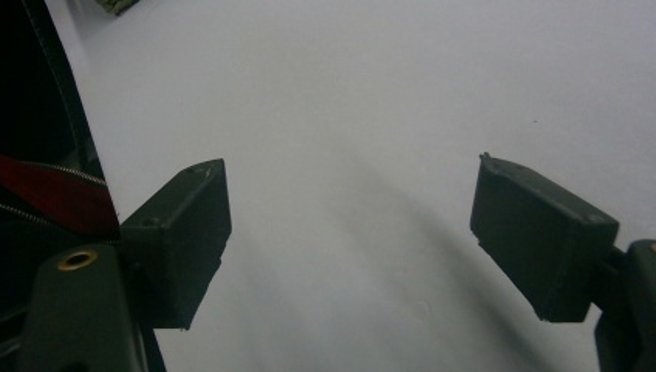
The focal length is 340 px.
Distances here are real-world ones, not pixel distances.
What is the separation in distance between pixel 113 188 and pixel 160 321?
0.586 ft

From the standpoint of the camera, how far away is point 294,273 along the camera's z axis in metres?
0.149

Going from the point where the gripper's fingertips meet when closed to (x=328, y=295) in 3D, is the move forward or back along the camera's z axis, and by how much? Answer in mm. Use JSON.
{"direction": "forward", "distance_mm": 27}

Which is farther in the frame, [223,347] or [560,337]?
[223,347]

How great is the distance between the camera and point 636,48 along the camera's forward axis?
0.142 m

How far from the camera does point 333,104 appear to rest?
0.612 feet

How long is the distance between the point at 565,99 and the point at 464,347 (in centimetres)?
11.1

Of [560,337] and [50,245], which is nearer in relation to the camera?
[560,337]

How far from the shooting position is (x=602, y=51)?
14.7cm

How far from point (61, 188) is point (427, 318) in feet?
0.830

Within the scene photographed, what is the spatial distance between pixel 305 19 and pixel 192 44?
3.84 inches

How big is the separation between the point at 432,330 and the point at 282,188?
0.311ft

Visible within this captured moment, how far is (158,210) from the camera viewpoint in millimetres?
74

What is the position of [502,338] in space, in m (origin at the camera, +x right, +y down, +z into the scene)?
(0.059, 0.052, 0.113)

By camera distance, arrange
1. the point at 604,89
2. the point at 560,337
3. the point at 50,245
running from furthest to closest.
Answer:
1. the point at 50,245
2. the point at 604,89
3. the point at 560,337

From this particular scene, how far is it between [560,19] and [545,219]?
0.458ft

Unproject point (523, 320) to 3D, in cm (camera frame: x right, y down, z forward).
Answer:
(6.6, 4.5, 11.3)

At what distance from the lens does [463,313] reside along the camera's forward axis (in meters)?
0.120

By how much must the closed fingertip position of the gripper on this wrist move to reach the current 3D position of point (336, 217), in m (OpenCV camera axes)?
(-0.005, 0.008, 0.042)

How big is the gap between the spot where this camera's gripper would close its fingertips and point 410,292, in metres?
0.045

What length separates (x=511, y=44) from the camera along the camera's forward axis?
0.165 m

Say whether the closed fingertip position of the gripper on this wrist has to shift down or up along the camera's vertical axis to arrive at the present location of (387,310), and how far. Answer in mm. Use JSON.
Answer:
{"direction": "down", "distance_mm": 42}

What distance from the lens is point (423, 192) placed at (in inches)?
5.74

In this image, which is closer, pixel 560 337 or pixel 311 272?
pixel 560 337

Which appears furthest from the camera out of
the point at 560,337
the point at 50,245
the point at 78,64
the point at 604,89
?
the point at 78,64

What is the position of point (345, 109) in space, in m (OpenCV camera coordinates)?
(0.010, -0.041, 0.182)

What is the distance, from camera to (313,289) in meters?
0.143
